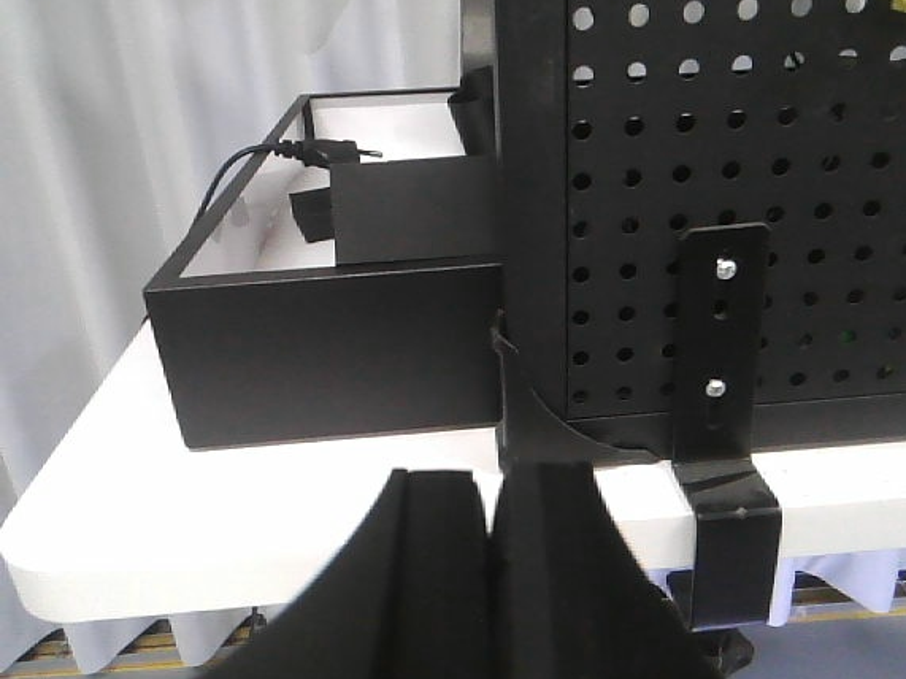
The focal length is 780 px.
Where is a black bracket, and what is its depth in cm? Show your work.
Location: (724, 259)
Edge pixels: (723, 628), (733, 225)
Size in the image = sqrt((733 - 723)**2 + (628 - 225)**2) = 403 px
Actual size ~ 14.5 cm
Distance = focal length * actual size / size in the image = 780 * 14.5 / 403 = 28.1 cm
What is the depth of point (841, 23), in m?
0.230
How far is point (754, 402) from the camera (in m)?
0.287
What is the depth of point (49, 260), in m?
0.982
